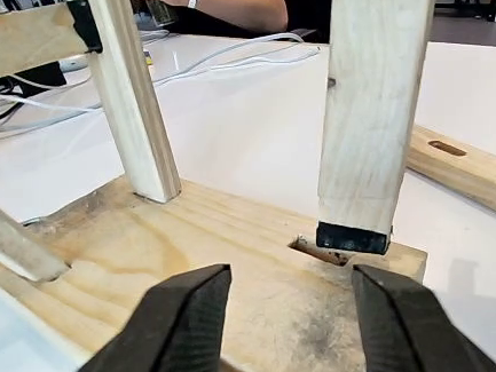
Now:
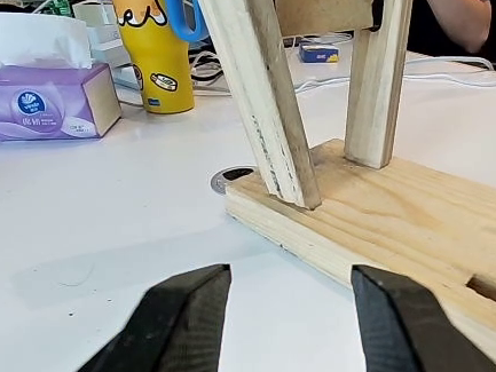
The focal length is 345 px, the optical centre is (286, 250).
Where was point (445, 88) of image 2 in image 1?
[259, 72]
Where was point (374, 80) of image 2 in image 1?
[122, 103]
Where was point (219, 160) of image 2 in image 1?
hidden
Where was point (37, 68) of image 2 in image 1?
out of view
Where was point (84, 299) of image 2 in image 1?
out of view
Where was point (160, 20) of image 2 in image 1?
out of view
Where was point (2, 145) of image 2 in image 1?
out of view
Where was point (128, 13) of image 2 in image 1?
out of view
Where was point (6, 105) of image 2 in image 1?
out of view
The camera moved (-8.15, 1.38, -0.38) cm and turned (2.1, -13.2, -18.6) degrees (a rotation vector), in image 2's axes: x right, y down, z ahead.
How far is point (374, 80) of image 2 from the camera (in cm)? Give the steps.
Match in image 1: (122, 103)
Lens distortion: small
With the camera's turn undone = (122, 103) rotated by (-2.1, 13.2, 18.6) degrees = (259, 97)
Disparity in x = 259 - 374 = -115 px
Pixels from centre = 259 - 286 = -27 px
Depth = (focal length * move right - pixels from centre * move ahead) / disparity = (345 * (-8.15) - (-27) * (-0.38)) / (-115) = (-2811.75 - 10.26) / (-115) = -2822.01 / (-115) = 24.5 cm
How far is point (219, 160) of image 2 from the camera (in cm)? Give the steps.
Match in image 1: hidden, so can't triangulate
Estimated depth ~ 35.1 cm
